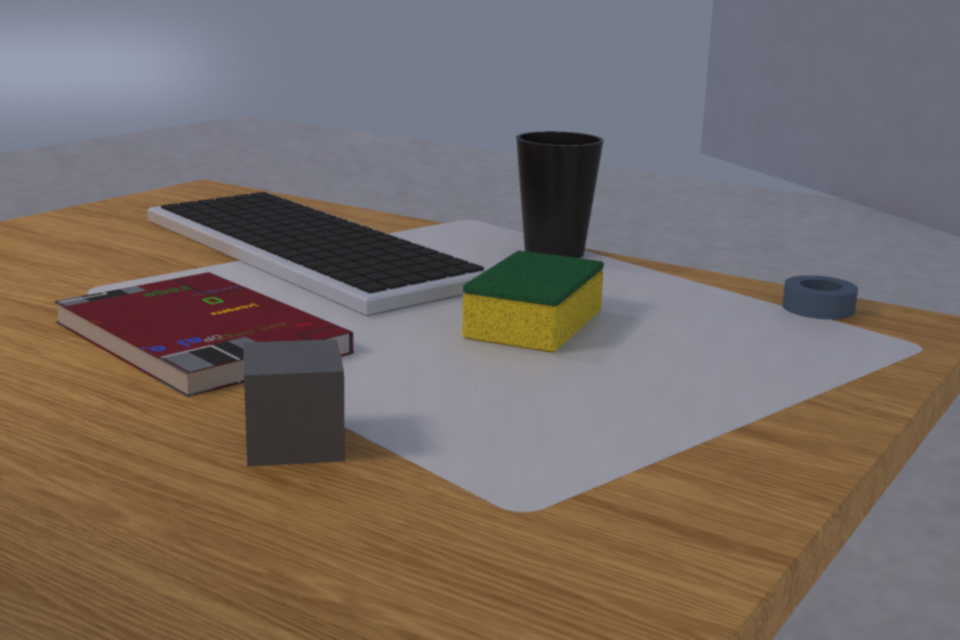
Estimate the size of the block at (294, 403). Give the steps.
Physical size ≈ 6.8 cm
Edge pixels: (292, 341), (296, 463)
Apparent size = √((296 - 292)² + (463 - 341)²) = 122 px
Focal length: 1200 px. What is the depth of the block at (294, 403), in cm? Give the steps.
Distance from the camera = focal length · physical size / apparent size = 1200 · 6.8 / 122 = 66.9 cm
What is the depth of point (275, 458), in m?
0.632
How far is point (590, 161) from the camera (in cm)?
101.3
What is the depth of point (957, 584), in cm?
211.8
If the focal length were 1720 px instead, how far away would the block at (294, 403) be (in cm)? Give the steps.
Distance from the camera = focal length · physical size / apparent size = 1720 · 6.8 / 122 = 95.9 cm
